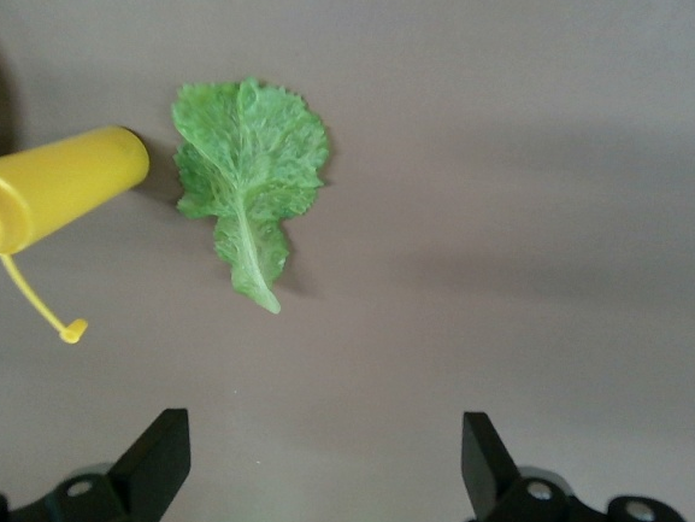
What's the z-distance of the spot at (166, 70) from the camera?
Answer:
13.2 inches
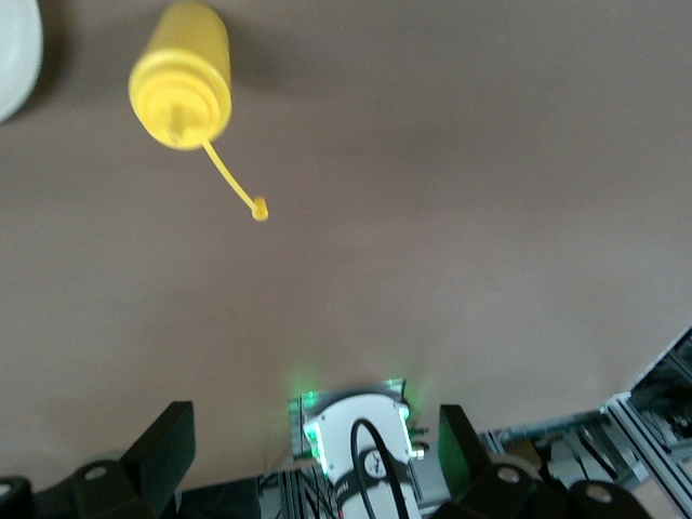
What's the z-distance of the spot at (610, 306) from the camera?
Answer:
27.2 inches
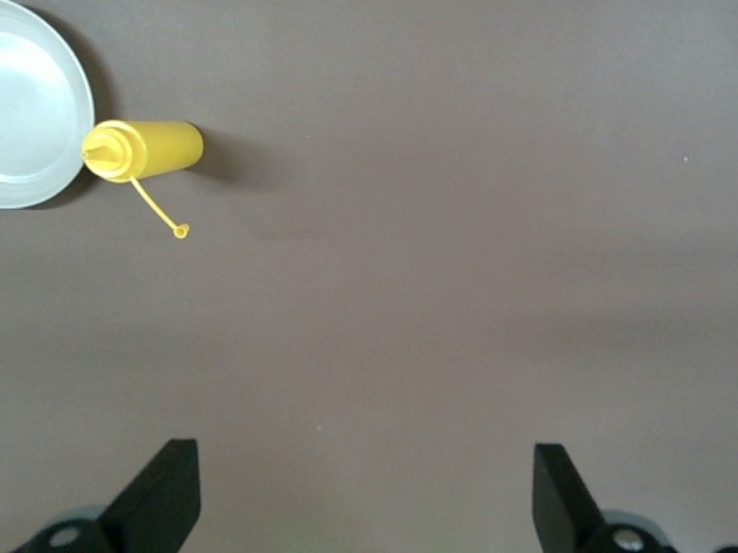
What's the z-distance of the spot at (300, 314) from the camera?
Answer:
24.7 inches
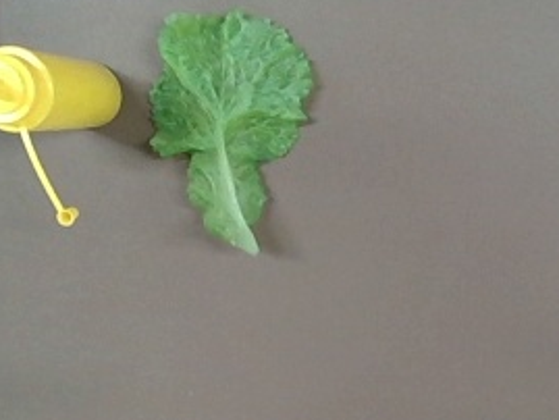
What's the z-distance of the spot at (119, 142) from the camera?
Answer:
24.5 inches
